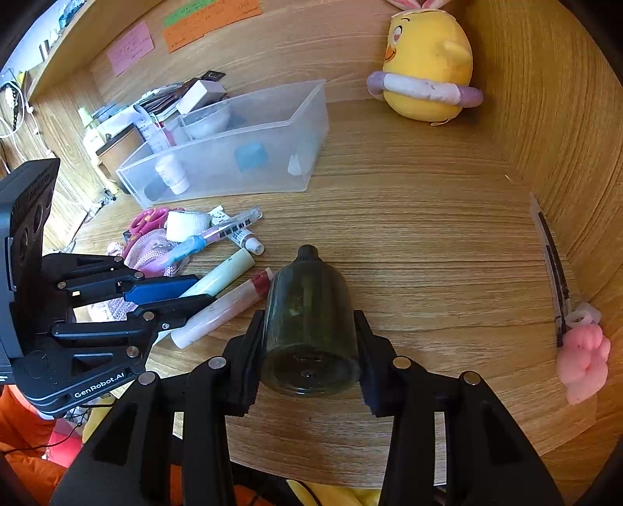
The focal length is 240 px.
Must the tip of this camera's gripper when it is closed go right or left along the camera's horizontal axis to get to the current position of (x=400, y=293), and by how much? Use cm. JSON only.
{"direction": "right", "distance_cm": 5.6}

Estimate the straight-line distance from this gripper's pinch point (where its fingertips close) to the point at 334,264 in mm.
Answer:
50

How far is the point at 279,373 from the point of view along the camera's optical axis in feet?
0.266

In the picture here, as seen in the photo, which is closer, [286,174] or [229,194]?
[286,174]

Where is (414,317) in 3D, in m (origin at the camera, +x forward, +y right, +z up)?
(0.128, 0.063, -0.034)

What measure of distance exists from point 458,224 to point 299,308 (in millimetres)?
147

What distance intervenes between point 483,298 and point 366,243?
0.298 ft

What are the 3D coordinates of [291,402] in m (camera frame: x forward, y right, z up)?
(0.113, -0.008, -0.078)

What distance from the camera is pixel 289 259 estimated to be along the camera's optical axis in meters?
0.174

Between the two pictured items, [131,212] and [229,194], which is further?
[131,212]

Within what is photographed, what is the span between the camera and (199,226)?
18.4 centimetres

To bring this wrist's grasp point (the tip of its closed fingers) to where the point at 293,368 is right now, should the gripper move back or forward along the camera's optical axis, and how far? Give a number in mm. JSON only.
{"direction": "back", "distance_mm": 50}

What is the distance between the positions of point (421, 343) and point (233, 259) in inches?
5.30

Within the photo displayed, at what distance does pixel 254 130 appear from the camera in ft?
0.558

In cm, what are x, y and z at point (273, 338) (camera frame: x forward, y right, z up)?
(8.0, -1.2, -2.8)

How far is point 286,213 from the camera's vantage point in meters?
0.207

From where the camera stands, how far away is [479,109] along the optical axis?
22.7 cm

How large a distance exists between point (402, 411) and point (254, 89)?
50.1 centimetres

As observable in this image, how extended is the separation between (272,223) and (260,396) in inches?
5.39

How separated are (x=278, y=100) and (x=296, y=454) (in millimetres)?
370

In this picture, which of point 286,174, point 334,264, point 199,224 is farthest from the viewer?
point 286,174

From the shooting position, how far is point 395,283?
144 mm

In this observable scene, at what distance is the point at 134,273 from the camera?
0.139 metres

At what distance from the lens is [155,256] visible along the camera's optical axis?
172 mm

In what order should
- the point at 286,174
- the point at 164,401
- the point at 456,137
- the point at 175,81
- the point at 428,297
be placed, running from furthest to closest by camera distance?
the point at 175,81, the point at 456,137, the point at 286,174, the point at 428,297, the point at 164,401

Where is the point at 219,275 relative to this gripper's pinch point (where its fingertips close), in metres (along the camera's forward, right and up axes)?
(0.031, -0.062, 0.025)

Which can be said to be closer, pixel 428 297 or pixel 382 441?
pixel 382 441
